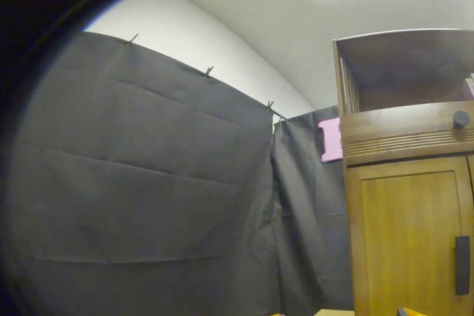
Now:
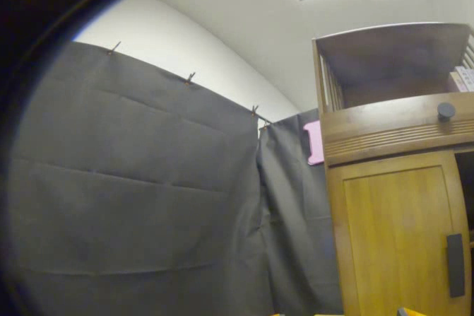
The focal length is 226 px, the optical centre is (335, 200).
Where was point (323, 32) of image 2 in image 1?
[342, 33]
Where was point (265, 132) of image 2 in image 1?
[280, 128]
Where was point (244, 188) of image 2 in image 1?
[257, 182]
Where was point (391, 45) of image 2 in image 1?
[410, 50]
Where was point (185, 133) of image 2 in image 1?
[202, 126]
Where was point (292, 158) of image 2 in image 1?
[306, 154]
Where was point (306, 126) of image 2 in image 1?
[321, 124]
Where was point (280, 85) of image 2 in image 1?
[296, 82]
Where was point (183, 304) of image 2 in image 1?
[191, 294]
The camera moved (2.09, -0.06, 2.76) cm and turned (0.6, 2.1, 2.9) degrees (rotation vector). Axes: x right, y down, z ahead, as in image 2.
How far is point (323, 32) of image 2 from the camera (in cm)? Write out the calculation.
In image 1: (342, 33)
Lens distortion: too large to triangulate
Depth ≈ 196.0 cm
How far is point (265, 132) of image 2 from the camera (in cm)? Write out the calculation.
In image 1: (280, 128)
Lens distortion: too large to triangulate
Depth ≈ 163.8 cm
